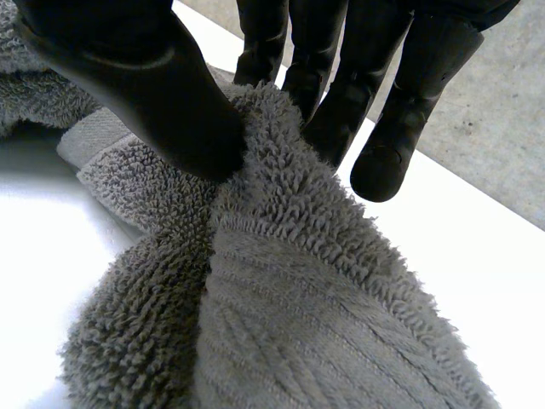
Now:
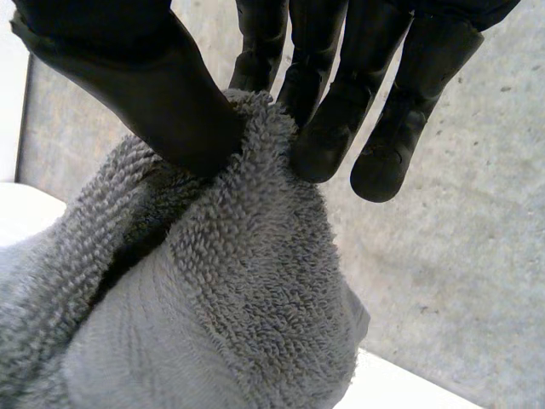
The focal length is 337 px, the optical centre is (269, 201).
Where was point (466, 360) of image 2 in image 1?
out of view
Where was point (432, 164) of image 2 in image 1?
out of view
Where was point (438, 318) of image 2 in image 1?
out of view
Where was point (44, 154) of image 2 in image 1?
out of view
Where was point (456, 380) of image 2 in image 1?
out of view
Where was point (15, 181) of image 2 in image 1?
out of view
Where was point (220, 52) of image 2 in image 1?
out of view
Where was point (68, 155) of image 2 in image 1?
out of view
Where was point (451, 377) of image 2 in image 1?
out of view
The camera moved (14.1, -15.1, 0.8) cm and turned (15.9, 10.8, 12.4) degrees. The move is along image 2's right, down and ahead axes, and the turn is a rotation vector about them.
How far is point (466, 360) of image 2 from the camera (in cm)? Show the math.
In image 1: out of view, so can't triangulate
Depth by eye ≈ 50.6 cm
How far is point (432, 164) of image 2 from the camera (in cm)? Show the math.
In image 1: out of view, so can't triangulate
Depth by eye ≈ 49.6 cm
